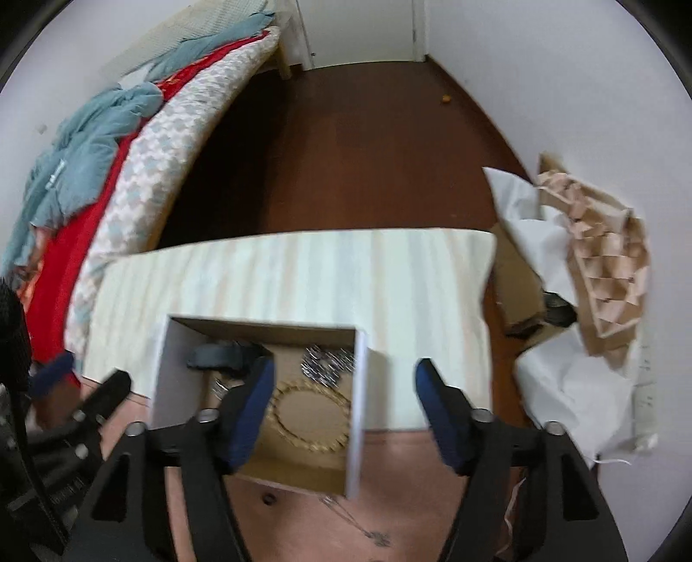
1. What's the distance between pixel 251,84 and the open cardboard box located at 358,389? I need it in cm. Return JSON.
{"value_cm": 237.5}
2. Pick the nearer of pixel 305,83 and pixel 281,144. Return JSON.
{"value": "pixel 281,144"}
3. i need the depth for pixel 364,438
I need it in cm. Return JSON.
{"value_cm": 21.4}
